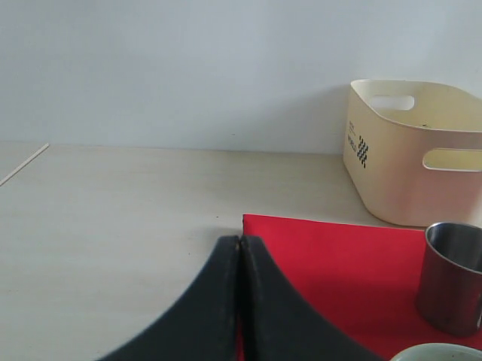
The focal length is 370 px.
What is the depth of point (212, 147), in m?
0.704
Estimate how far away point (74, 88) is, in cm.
66.6
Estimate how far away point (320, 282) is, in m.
0.385
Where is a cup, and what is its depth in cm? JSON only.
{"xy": [451, 274], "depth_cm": 31.5}
